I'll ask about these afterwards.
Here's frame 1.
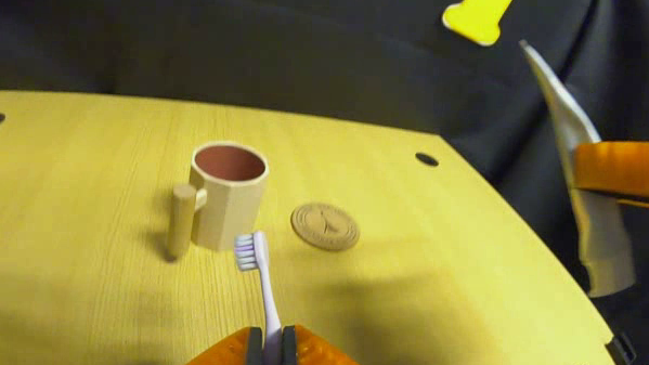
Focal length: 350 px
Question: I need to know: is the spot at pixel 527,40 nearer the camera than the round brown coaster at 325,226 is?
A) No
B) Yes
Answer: A

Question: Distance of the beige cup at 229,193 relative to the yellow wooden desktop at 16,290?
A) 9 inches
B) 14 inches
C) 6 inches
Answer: A

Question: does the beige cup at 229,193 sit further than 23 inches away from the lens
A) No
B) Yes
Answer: A

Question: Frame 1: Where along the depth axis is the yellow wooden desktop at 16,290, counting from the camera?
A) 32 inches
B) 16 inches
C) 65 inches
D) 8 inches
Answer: D

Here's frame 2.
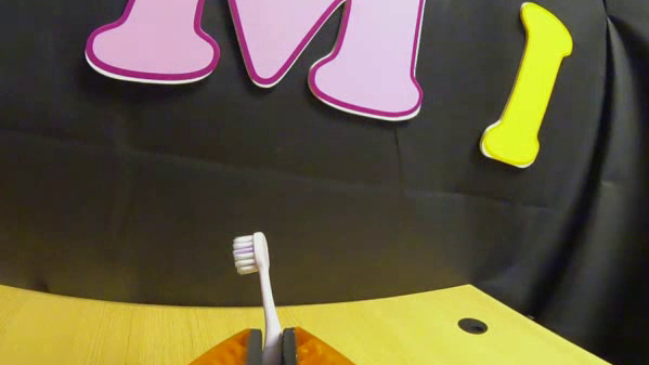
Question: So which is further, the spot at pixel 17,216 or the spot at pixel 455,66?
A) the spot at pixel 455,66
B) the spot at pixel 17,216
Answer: A

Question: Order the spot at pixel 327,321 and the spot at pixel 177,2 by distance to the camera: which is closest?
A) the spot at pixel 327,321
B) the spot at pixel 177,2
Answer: B

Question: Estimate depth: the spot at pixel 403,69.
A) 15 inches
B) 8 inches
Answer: A

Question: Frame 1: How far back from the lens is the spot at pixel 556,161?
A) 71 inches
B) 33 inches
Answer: B

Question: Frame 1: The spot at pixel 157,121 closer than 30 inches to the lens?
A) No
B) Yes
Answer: B

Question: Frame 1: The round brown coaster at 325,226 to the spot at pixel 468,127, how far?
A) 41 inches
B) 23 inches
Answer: B

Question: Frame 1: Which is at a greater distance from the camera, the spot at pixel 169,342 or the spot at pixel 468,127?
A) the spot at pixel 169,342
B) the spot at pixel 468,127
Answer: B

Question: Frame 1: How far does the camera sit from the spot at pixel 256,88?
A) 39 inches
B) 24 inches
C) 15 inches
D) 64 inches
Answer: B

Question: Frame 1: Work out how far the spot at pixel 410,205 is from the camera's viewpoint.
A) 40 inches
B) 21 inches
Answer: B

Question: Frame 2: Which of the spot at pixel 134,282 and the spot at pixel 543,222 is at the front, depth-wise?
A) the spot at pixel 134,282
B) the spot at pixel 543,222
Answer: A

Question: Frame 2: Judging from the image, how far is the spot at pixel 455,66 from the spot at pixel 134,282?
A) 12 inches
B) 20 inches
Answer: B

